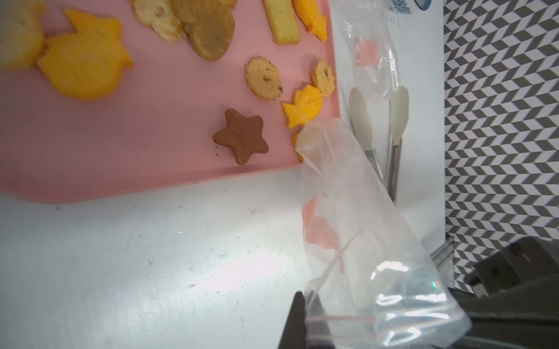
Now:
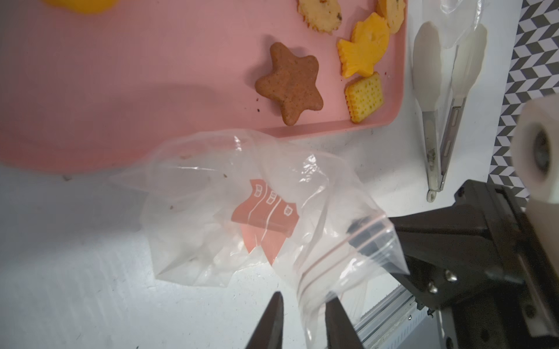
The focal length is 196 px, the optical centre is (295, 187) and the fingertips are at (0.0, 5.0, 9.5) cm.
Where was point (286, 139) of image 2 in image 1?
[238, 175]
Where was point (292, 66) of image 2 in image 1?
[241, 124]
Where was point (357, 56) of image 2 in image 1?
[298, 113]
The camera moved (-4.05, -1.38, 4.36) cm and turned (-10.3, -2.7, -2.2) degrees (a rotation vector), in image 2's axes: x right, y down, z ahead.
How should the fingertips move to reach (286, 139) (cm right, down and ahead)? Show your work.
In image 1: (238, 175)
Lens distortion: small
Without the rotation = (238, 175) rotated by (10.3, 2.7, 2.2) degrees = (248, 137)
Shift in x = 248 - 286 = -38 px
Pixels from centre = 248 - 295 = -47 px
Depth = (focal length * move right - pixels from centre * move ahead) / shift = (196 * (-4.05) - (-47) * 4.36) / (-38) = (-793.8 - (-204.92)) / (-38) = -588.88 / (-38) = 15.5 cm
Right of the camera ≈ -0.8 cm
Down from the camera ≈ -3.5 cm
From the fingertips = (right, down, depth) - fingertips = (-0.8, -3.5, 15.5) - (0.0, 5.0, 9.5) = (-0.8, -8.5, 6.0) cm
Is that point where the fingertips would close? no
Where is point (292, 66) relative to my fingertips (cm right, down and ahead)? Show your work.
In image 1: (241, 124)
Lens distortion: small
Without the rotation = (241, 124) rotated by (10.3, 2.7, 2.2) degrees = (250, 81)
Shift in x = 250 - 292 = -42 px
Pixels from centre = 250 - 295 = -45 px
Depth = (focal length * move right - pixels from centre * move ahead) / shift = (196 * (-4.05) - (-45) * 4.36) / (-42) = (-793.8 - (-196.2)) / (-42) = -597.6 / (-42) = 14.2 cm
Right of the camera ≈ -0.3 cm
Down from the camera ≈ -8.2 cm
From the fingertips = (right, down, depth) - fingertips = (-0.3, -8.2, 14.2) - (0.0, 5.0, 9.5) = (-0.3, -13.2, 4.7) cm
Is that point where the fingertips would close? no
